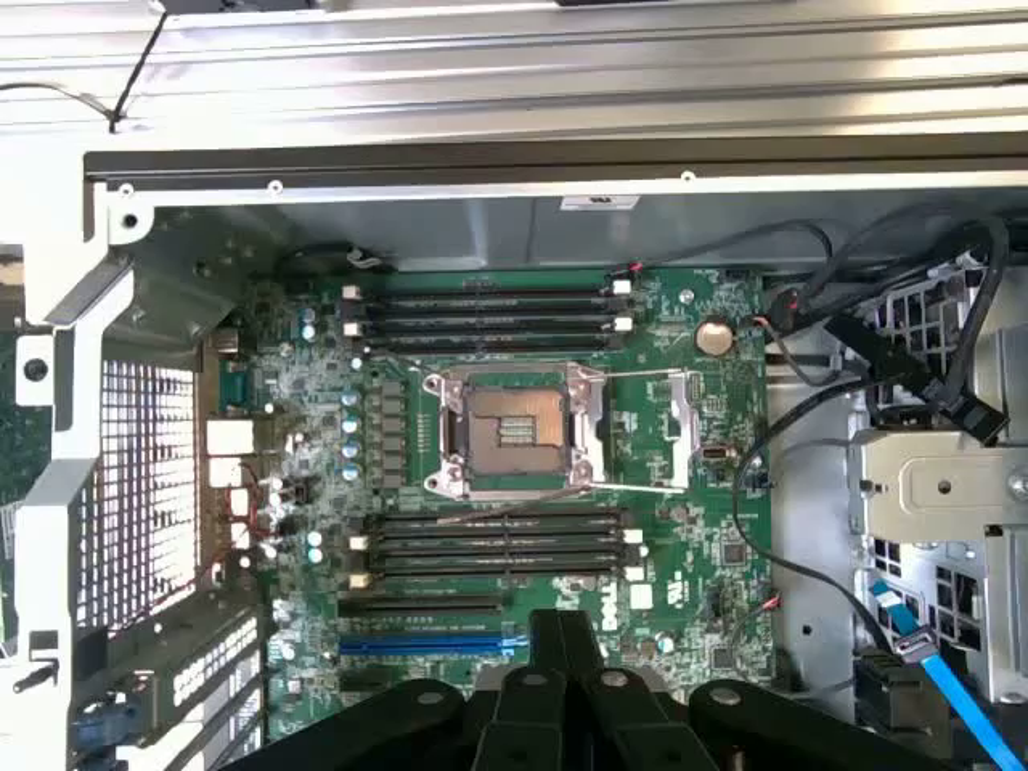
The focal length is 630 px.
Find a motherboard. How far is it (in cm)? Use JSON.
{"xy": [487, 448], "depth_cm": 35.6}
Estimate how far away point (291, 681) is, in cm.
35.1
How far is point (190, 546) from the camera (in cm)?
31.3
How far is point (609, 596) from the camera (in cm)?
35.5
